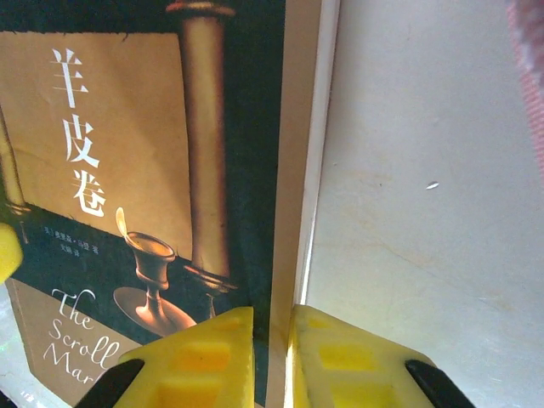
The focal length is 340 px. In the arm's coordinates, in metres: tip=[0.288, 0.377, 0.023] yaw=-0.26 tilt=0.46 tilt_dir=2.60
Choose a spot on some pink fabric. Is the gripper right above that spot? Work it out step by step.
Pink fabric: at (525, 13)
Where the gripper would land: (275, 323)
Offset right in the image ≈ 0.043 m
Offset up in the image ≈ 0.076 m
Image right, in the arm's axes = (cos(yaw), sin(yaw)) = (cos(-0.26), sin(-0.26)) = (0.966, -0.257)
Image up, in the arm's axes = (-sin(yaw), cos(yaw)) = (0.257, 0.966)
Move = offset right × image right + offset up × image up = 0.043 × (0.966, -0.257) + 0.076 × (0.257, 0.966) = (0.061, 0.062) m
Target = tip + move = (0.288, 0.377) + (0.061, 0.062) = (0.349, 0.439) m
Length of the move = √(0.061² + 0.062²) = 0.087 m
Lined up (within 0.02 m)? 0.087 ≥ 0.02, so no
